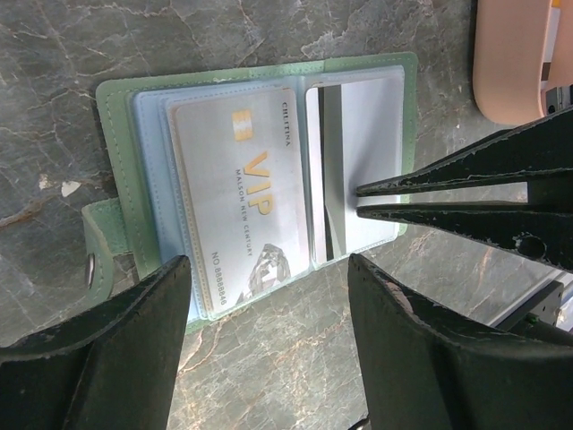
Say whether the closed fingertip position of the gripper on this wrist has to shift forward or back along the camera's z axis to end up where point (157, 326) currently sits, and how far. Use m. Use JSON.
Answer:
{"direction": "back", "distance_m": 0.047}

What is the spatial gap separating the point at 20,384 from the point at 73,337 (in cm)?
2.8

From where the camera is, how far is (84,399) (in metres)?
0.063

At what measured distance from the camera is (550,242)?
0.126m

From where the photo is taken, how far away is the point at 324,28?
177 millimetres

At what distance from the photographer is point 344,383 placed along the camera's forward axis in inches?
10.04

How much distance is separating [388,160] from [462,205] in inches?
2.31

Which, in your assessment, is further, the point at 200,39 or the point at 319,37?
the point at 319,37

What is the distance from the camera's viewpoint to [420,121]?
0.774 ft

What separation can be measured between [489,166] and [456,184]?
1.5cm

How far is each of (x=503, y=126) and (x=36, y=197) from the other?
1.007ft

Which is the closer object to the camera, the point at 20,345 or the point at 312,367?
the point at 20,345

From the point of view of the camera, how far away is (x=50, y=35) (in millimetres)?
116

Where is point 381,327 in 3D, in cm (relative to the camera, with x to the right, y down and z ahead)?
(2.5, 3.0, 10.3)

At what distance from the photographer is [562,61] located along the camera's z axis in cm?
28.7

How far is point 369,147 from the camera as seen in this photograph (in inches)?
7.64

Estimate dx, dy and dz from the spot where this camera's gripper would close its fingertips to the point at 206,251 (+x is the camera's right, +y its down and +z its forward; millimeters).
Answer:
(-25, -4, 7)

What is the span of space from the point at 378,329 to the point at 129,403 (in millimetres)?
65

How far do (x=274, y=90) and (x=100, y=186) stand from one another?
7.7 cm

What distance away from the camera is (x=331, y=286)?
0.734 feet

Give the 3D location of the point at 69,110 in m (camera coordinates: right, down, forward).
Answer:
(-0.071, -0.034, 0.124)

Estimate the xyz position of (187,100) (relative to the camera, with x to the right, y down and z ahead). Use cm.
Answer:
(-3.6, -4.1, 13.8)

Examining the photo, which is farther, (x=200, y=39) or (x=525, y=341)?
(x=200, y=39)

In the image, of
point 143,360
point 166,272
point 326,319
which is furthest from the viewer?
point 326,319

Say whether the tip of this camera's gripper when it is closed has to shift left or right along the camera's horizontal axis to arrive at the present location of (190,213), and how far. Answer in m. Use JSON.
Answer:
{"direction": "left", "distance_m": 0.030}

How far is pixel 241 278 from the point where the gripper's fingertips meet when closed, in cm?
2.4

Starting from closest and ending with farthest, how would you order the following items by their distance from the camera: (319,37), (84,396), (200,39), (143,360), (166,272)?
(84,396), (143,360), (166,272), (200,39), (319,37)
